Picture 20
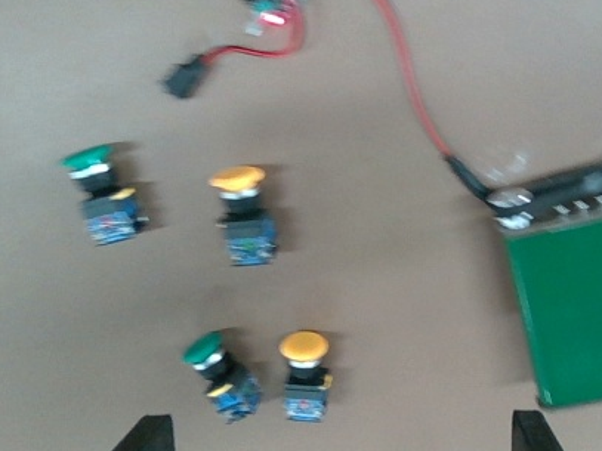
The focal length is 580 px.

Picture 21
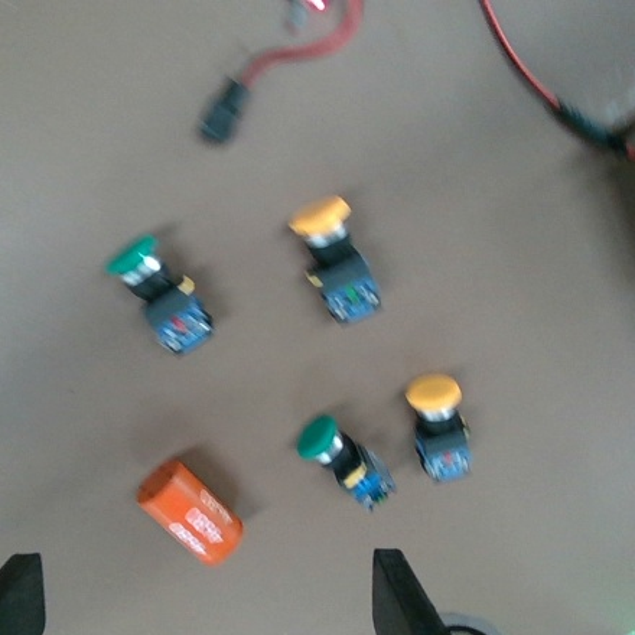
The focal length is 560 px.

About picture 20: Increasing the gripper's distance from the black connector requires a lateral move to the right.
